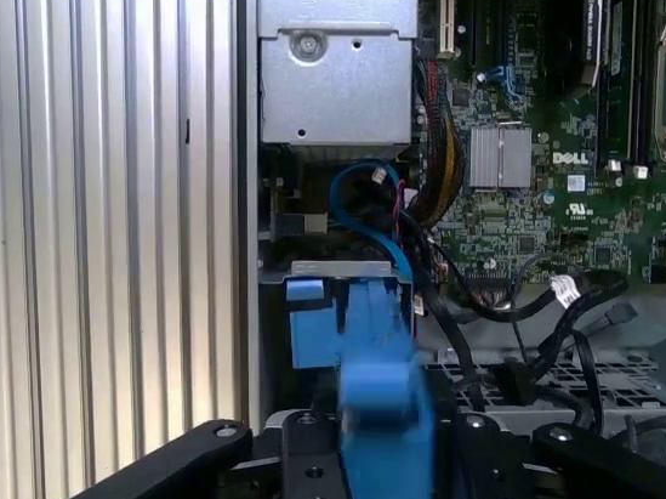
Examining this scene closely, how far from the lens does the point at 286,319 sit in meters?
0.221

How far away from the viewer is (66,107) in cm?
35.7

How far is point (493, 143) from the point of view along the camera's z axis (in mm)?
333

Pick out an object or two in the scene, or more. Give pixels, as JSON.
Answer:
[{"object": "blue cable", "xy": [336, 197]}]

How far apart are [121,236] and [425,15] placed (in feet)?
0.903

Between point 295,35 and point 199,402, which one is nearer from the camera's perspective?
point 295,35

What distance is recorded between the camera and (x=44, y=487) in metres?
0.386

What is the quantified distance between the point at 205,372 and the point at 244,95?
0.826 ft

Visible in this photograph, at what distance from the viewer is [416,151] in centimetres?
33.0

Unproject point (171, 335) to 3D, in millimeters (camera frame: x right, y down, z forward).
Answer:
(-125, 67, 376)

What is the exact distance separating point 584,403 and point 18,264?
409mm

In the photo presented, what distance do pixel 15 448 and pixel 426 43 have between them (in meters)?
0.440

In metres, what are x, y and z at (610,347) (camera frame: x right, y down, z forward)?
(0.213, 0.075, 0.362)

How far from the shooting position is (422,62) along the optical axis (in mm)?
266

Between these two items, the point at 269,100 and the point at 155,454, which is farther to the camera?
the point at 269,100

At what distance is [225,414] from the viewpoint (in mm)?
382

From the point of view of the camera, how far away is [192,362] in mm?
378

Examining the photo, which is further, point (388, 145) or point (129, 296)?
point (129, 296)
